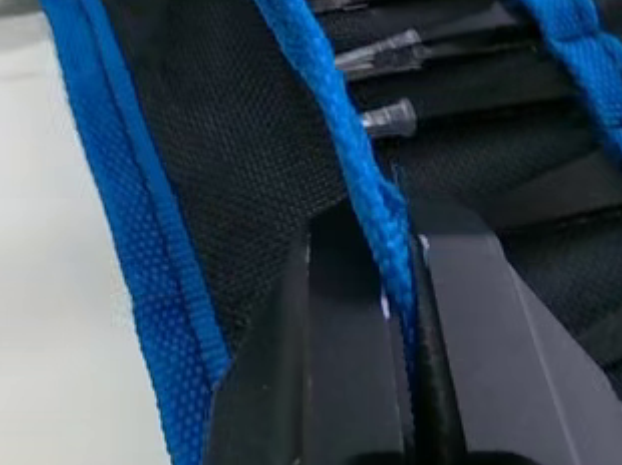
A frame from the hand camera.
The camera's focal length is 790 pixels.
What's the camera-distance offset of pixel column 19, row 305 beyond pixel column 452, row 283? 4.9 cm
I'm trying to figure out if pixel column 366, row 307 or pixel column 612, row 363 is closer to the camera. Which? pixel column 366, row 307
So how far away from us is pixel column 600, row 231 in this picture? 12.7 cm
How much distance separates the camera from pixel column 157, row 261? 12.3 cm
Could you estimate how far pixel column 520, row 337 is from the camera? 6.7 cm
